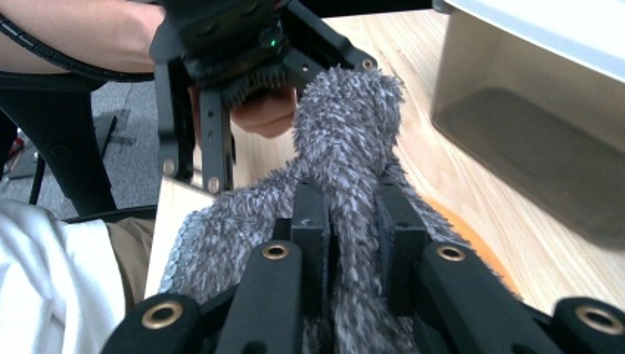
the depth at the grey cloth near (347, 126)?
I'd say 9.4 cm.

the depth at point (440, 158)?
I'd say 29.8 cm.

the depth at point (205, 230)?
I'd say 8.7 cm.

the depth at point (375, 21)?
I'd say 48.3 cm.

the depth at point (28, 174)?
I'd say 115.1 cm.

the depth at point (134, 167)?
I'd say 121.4 cm.

